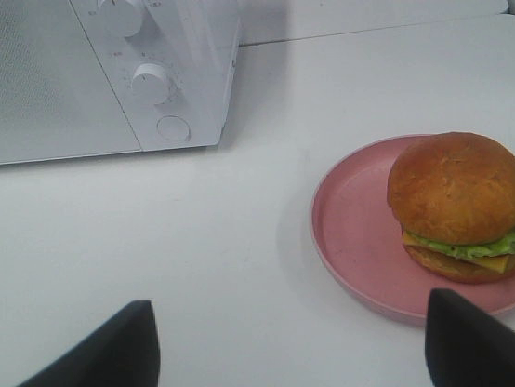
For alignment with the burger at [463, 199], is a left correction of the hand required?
nope
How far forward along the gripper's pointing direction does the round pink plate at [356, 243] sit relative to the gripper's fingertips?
around 28.3 cm
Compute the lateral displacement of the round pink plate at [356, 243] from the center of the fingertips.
right 7.4 cm
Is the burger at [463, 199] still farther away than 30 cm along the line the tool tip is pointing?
nope
